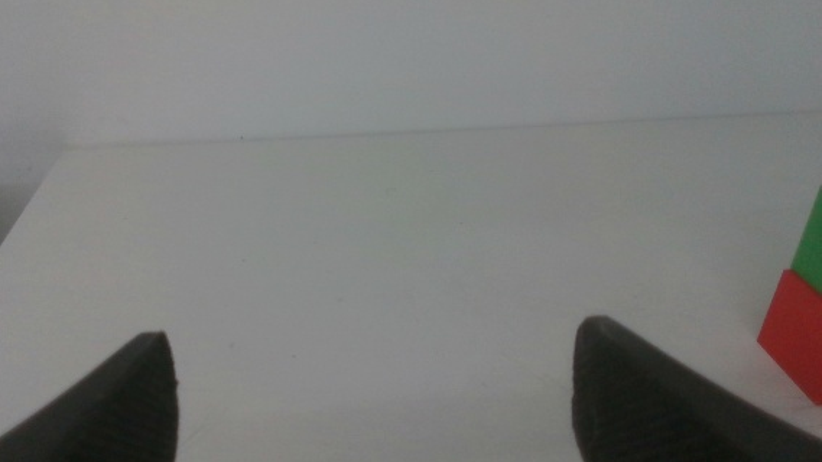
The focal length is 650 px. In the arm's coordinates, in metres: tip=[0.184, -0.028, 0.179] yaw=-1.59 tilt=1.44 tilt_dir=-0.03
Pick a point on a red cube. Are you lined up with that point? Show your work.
Red cube: at (793, 334)
Spot straight below the gripper: below the image
Offset right in the image ≈ 0.231 m
Offset up in the image ≈ 0.184 m
Image right, in the arm's axes = (cos(yaw), sin(yaw)) = (cos(-1.59), sin(-1.59)) = (-0.019, -1.000)
Image up, in the arm's axes = (-sin(yaw), cos(yaw)) = (1.000, -0.019)
Move = offset right * image right + offset up * image up = 0.231 * (-0.019, -1.000) + 0.184 * (1.000, -0.019) = (0.180, -0.234) m
Target = tip + move = (0.184, -0.028) + (0.180, -0.234) = (0.364, -0.262) m
Distance to move = sqrt(0.180^2 + (-0.234)^2) = 0.295 m
Lined up (within 0.02 m)? 0.295 >= 0.02, so no
